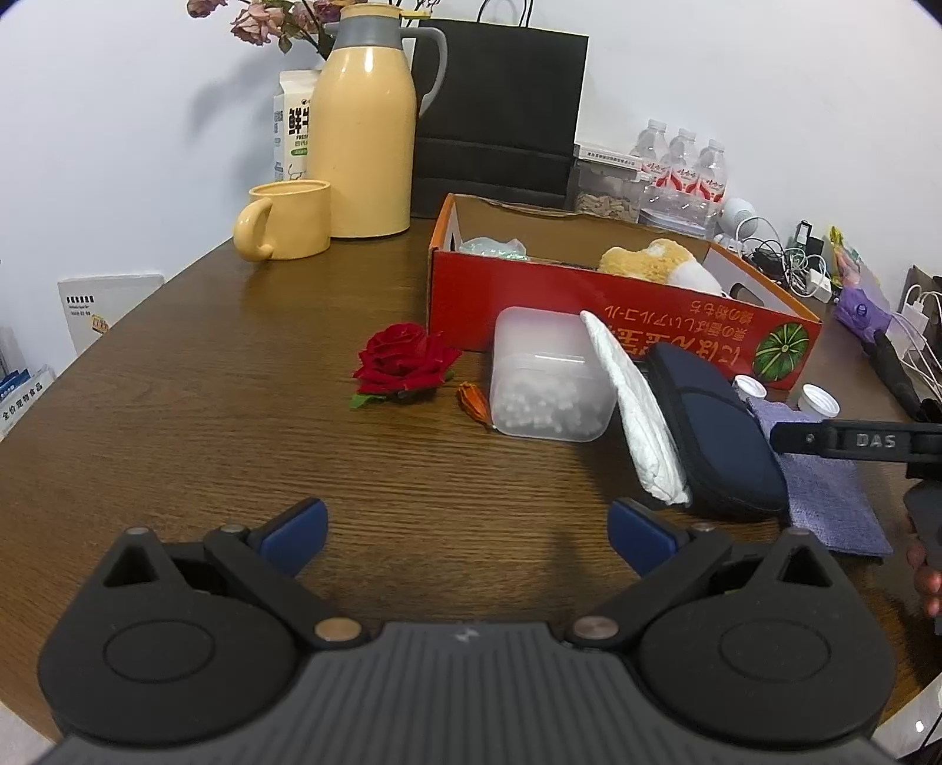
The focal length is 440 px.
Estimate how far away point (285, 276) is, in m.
0.401
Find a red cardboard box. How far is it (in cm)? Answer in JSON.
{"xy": [763, 336], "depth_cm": 28.7}
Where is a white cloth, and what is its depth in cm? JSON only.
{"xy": [662, 476], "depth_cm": 17.9}
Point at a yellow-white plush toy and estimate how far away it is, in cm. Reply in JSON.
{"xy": [665, 261], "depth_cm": 37.3}
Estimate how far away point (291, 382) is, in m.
0.259
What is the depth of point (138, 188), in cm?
66.9
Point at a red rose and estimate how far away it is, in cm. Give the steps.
Pixel: (400, 359)
Endpoints: (361, 365), (457, 349)
Apparent size = sqrt((457 - 361)^2 + (365 - 349)^2) = 97 px
Real size ≈ 5.6 cm
Distance = focal length * real size / apparent size = 440 * 5.6 / 97 = 25.4 cm
